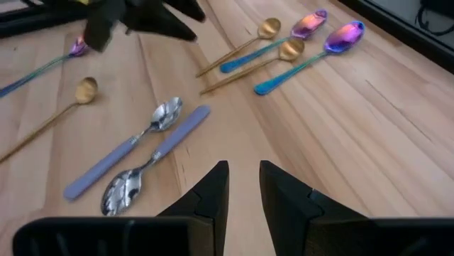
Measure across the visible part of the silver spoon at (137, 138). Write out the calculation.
True size ≈ 16.3 cm
Endpoints: (68, 199), (181, 101)
Size in pixels = √((181 − 68)² + (199 − 101)²) = 150 px
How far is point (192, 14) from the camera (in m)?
0.29
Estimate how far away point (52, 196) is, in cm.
24.7
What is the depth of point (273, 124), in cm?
28.5
